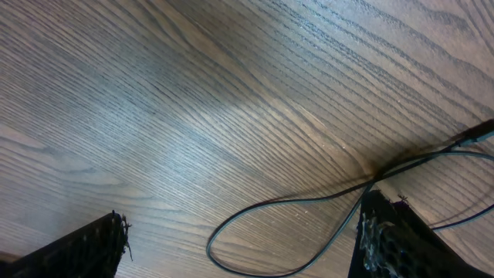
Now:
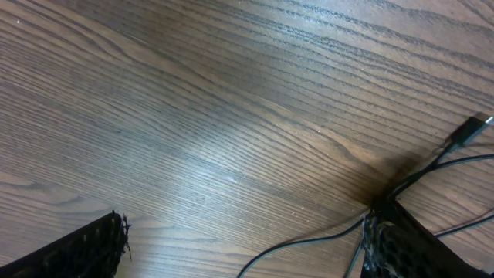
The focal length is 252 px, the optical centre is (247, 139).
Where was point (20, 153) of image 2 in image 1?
[40, 114]
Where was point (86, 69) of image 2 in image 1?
[139, 45]
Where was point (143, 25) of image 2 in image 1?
[213, 15]
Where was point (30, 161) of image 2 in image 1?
[49, 125]
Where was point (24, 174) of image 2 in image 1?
[38, 137]
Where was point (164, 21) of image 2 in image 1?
[235, 16]
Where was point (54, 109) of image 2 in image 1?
[91, 77]
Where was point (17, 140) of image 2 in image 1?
[41, 100]
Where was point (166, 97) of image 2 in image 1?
[213, 89]
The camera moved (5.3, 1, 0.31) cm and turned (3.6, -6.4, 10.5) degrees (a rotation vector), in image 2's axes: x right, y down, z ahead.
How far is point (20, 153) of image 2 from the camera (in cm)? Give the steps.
In image 1: (40, 114)
Lens distortion: small
Corrected for the turn = (40, 114) rotated by (-3.6, 6.4, -10.5) degrees = (84, 164)
Parallax in x = 84 - 20 = 64 px
Pixels from centre = 84 - 247 = -163 px
Depth = (focal length * move right - pixels from centre * move ahead) / parallax = (252 * 5.3 - (-163) * 0.31) / 64 = (1335.6 - (-50.53)) / 64 = 1386.13 / 64 = 21.7 cm
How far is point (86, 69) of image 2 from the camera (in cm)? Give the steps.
In image 1: (139, 45)
Lens distortion: small
Corrected for the turn = (139, 45) rotated by (-3.6, 6.4, -10.5) degrees = (160, 83)
Parallax in x = 160 - 86 = 74 px
Pixels from centre = 160 - 247 = -87 px
Depth = (focal length * move right - pixels from centre * move ahead) / parallax = (252 * 5.3 - (-87) * 0.31) / 74 = (1335.6 - (-26.97)) / 74 = 1362.57 / 74 = 18.4 cm
